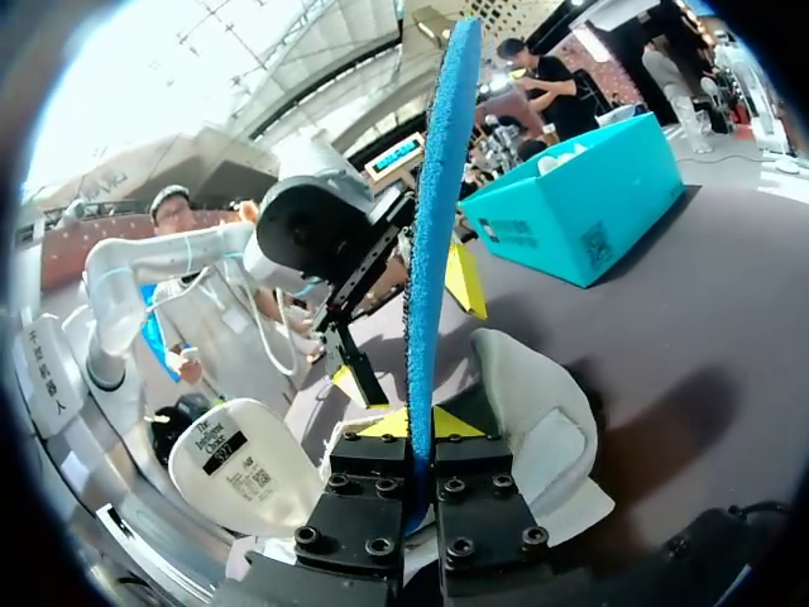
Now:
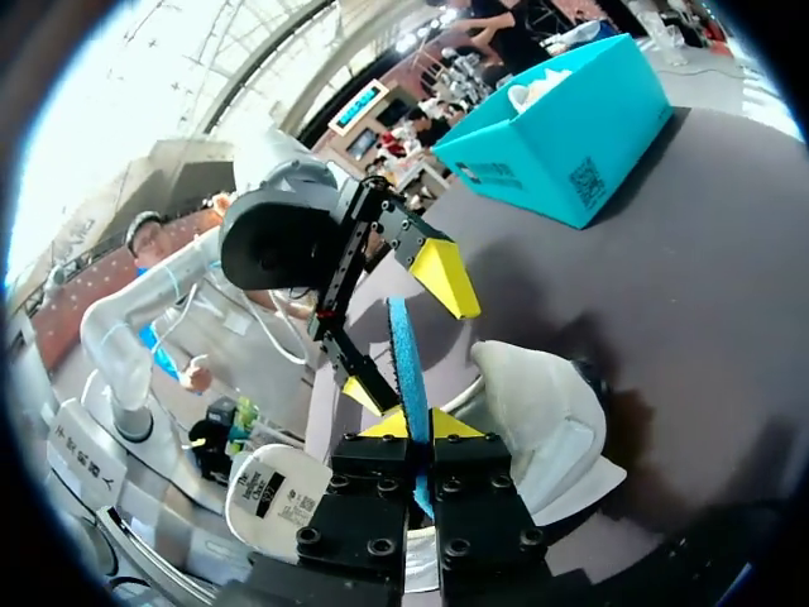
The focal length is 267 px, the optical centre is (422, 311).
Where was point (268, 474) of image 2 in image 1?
[231, 431]
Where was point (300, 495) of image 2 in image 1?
[256, 465]
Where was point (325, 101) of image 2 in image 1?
[367, 142]
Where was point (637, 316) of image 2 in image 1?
[631, 361]
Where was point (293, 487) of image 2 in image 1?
[252, 454]
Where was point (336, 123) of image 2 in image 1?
[373, 166]
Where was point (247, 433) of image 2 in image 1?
hidden
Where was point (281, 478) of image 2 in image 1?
[242, 440]
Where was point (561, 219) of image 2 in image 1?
[568, 278]
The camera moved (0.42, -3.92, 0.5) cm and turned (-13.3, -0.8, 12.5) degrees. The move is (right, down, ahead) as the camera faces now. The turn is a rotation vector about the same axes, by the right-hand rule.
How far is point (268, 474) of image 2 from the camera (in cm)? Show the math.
Same point in image 1: (231, 431)
Lens distortion: too large to triangulate
Depth ~ 12.2 cm
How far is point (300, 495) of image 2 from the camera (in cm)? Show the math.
Same point in image 1: (256, 465)
Lens distortion: too large to triangulate
Depth ~ 12.9 cm
